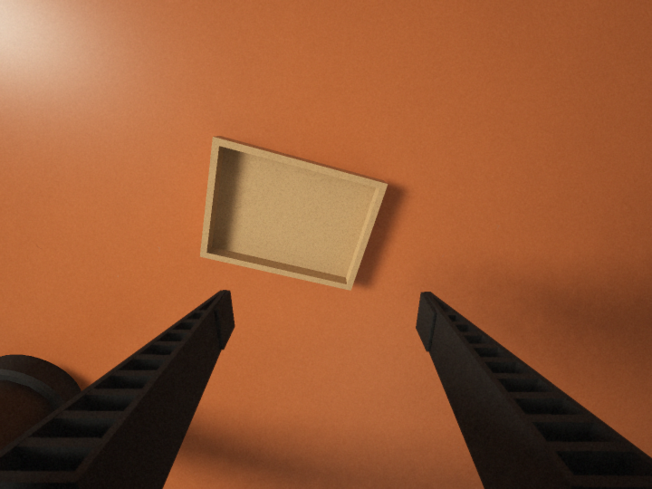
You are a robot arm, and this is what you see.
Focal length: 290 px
From point (412,217) to the tray at (287,214) it is 3.7 in.
The depth of point (311,474) is 13.4 in.
In this image, the depth of point (264,411) is roughly 11.7 in.
The z-distance from the camera to the tray at (287,214) is 8.3 in.
A straight line from point (311,474) to point (0,285) would be 14.2 in long.
The distance from the camera to point (589,349) is 10.6 in.
Along the camera's viewing axis, point (0,285) is 9.3 in out.
